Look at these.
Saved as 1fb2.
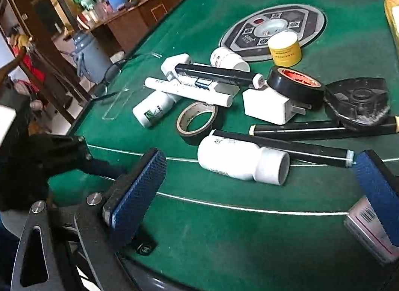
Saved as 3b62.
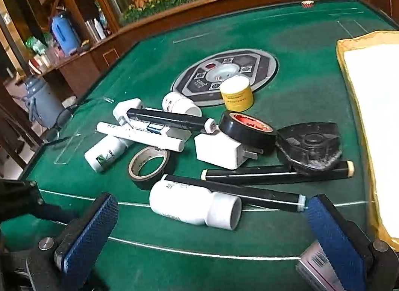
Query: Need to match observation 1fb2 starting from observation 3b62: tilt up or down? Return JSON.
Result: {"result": "down"}
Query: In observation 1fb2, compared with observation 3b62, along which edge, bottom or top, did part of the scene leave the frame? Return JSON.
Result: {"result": "top"}
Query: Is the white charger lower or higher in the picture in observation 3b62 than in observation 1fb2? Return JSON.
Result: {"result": "lower"}
